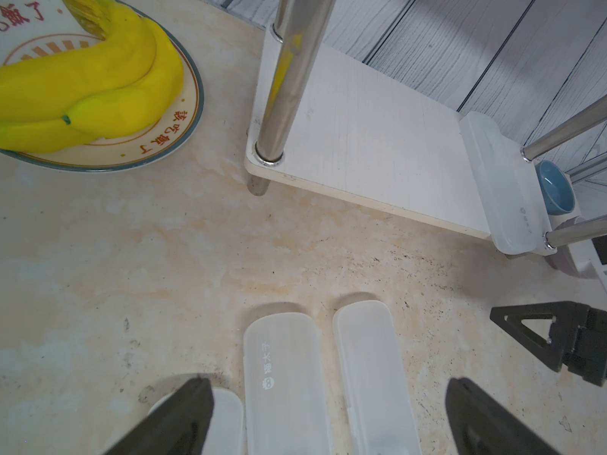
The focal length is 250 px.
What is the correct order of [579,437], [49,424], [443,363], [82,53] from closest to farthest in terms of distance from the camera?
[49,424] → [82,53] → [443,363] → [579,437]

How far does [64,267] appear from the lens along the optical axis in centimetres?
22.2

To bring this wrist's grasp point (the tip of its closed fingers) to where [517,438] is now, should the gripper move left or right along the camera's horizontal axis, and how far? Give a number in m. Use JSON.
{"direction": "right", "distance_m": 0.045}

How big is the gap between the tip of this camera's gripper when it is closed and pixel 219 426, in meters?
0.182

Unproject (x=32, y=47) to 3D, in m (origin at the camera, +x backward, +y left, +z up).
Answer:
(-0.268, 0.251, 0.156)

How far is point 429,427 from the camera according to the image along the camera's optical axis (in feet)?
0.916

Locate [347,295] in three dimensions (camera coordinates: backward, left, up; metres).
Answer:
(-0.301, -0.054, -0.078)

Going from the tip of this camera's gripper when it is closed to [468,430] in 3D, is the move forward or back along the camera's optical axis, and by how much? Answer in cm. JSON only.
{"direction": "back", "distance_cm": 2.2}

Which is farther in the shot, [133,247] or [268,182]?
[268,182]

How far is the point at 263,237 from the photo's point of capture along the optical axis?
289 millimetres

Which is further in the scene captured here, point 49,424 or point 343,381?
point 343,381

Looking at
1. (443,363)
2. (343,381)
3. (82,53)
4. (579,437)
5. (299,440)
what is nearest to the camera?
(82,53)

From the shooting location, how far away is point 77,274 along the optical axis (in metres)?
0.223

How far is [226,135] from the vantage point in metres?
0.315

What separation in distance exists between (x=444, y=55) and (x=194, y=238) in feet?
1.607

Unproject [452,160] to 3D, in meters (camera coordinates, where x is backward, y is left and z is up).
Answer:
(-0.357, -0.216, 0.089)

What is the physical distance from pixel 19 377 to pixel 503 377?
1.722ft

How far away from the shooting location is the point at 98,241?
9.29 inches

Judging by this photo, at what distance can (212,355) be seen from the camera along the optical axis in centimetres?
23.4

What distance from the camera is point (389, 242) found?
34.9cm

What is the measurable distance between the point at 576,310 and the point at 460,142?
0.252 meters

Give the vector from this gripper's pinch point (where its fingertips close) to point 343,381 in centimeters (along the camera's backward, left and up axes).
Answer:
(-17.4, -3.7, -10.1)

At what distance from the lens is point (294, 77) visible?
17.4 centimetres

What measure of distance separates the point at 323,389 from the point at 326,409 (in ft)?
0.061

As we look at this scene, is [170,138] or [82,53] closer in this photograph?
[82,53]

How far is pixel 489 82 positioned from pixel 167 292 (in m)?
0.623

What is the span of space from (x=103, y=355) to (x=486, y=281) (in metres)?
0.494
